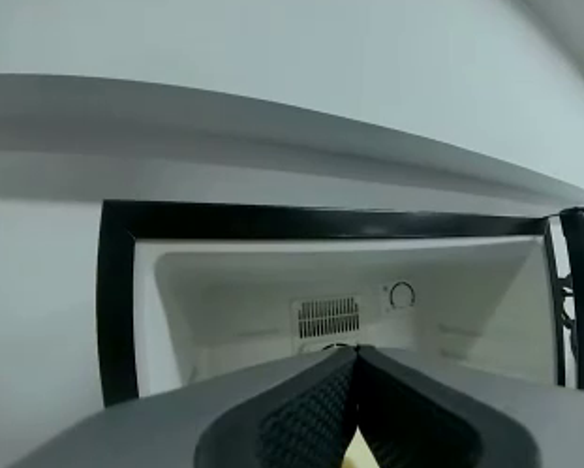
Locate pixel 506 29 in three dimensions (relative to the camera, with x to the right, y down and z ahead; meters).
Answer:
(0.954, -0.960, 0.880)

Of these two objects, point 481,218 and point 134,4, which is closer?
point 481,218

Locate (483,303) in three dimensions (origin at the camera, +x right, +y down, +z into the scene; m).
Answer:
(0.244, 0.095, 0.310)

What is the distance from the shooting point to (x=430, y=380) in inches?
2.97

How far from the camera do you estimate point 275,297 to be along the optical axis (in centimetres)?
37.2

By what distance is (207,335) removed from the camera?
344mm

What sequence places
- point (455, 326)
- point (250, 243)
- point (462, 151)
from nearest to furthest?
point (250, 243)
point (455, 326)
point (462, 151)

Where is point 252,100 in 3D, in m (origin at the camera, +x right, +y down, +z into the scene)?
(-0.067, -0.208, 0.423)

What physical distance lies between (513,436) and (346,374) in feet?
0.202

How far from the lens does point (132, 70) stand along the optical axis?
362 mm

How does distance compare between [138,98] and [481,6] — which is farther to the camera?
[481,6]

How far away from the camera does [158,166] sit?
491mm

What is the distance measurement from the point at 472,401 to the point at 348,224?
135 millimetres

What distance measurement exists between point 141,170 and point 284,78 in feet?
0.964

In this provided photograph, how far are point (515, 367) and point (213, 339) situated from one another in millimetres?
368

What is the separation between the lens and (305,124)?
0.495 meters

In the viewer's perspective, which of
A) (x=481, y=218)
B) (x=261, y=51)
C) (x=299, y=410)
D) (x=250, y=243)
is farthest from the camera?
(x=261, y=51)

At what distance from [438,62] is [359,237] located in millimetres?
704

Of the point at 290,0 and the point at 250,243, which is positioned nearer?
the point at 250,243

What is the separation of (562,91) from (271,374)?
1.977m

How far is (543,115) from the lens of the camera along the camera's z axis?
834mm

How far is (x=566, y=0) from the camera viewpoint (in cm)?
109.6

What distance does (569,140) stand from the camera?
36.42 inches
